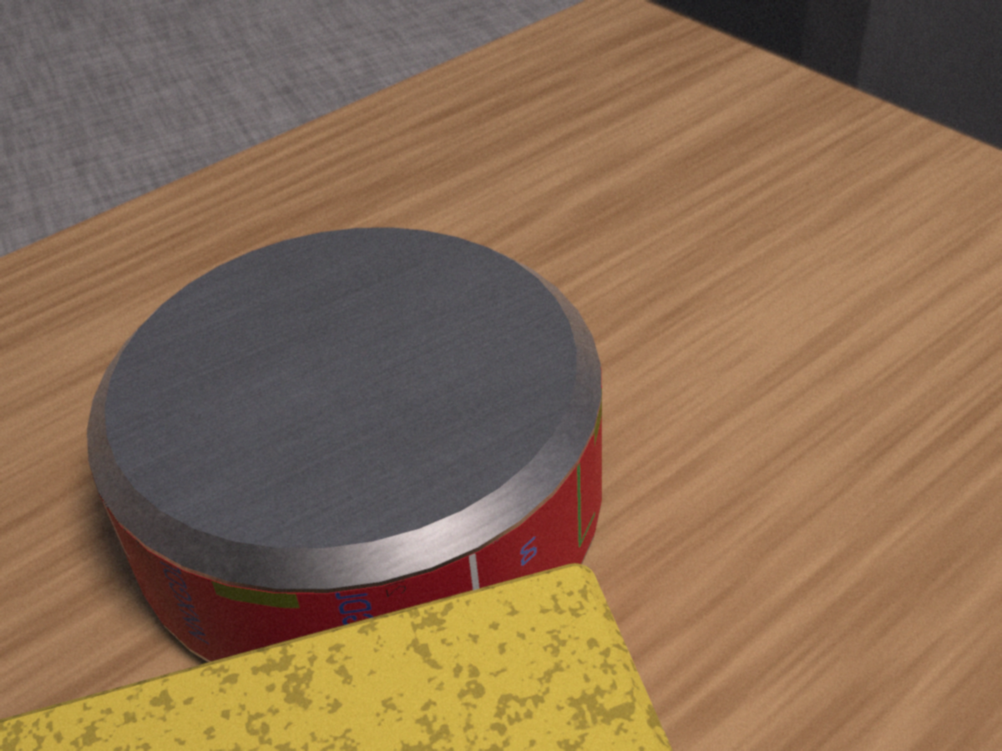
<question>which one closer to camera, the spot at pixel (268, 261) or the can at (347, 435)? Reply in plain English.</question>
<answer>Of the spot at pixel (268, 261) and the can at (347, 435), the lower depth value goes to the can at (347, 435).</answer>
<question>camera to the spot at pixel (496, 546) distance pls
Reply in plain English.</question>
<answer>The picture puts the spot at pixel (496, 546) at a depth of 16.7 cm.</answer>
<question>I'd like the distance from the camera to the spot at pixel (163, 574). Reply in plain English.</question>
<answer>From where the picture was taken, the spot at pixel (163, 574) is about 17.1 cm away.</answer>
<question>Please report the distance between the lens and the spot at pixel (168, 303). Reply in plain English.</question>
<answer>The z-distance from the camera to the spot at pixel (168, 303) is 20.4 cm.</answer>
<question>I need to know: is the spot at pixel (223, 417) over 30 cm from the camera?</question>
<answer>No</answer>
